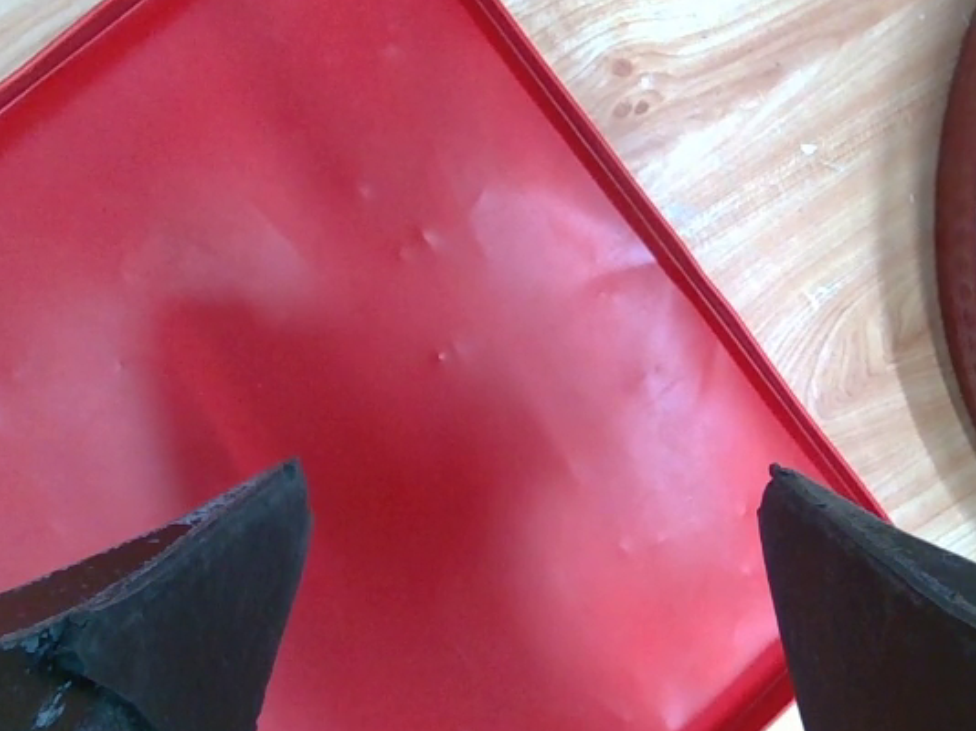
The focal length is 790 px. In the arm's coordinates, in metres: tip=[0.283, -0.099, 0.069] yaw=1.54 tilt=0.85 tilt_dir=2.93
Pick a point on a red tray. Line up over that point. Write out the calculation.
Red tray: pixel (282, 236)
Spot straight below the gripper: (487, 442)
Offset right in the picture ≈ -0.052 m
Offset up in the picture ≈ 0.050 m
Picture right, in the arm's axes = (cos(yaw), sin(yaw)) = (cos(1.54), sin(1.54)) = (0.031, 1.000)
Picture up, in the arm's axes = (-sin(yaw), cos(yaw)) = (-1.000, 0.031)
Move = offset right * picture right + offset up * picture up = -0.052 * (0.031, 1.000) + 0.050 * (-1.000, 0.031) = (-0.052, -0.050) m
New position = tip + move = (0.283, -0.099) + (-0.052, -0.050) = (0.231, -0.149) m
Distance to move = sqrt((-0.052)^2 + (-0.050)^2) = 0.072 m
Lined up before the move (within 0.02 m)? 0.072 >= 0.02, so no
